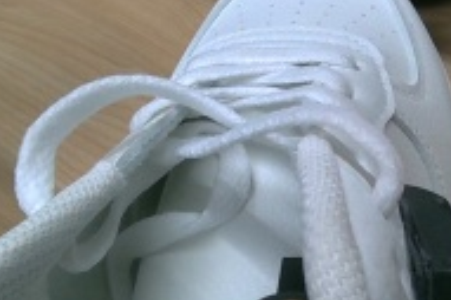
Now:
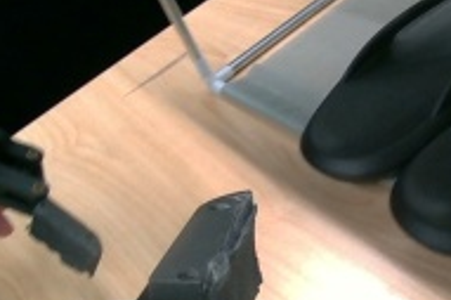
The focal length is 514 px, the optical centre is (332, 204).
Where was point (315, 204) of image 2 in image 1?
out of view
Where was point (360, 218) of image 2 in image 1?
hidden
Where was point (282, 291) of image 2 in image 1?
hidden
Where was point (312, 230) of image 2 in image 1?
hidden
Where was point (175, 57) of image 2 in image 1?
out of view
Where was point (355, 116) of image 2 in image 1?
out of view
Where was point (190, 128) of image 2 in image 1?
out of view
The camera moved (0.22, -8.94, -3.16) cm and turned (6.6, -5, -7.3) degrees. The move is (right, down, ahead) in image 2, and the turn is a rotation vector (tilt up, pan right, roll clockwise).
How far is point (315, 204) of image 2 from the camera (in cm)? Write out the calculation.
In image 1: out of view, so can't triangulate
Depth by eye ≈ 34.6 cm
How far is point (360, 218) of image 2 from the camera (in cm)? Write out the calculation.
In image 1: hidden, so can't triangulate
Depth by eye ≈ 32.8 cm
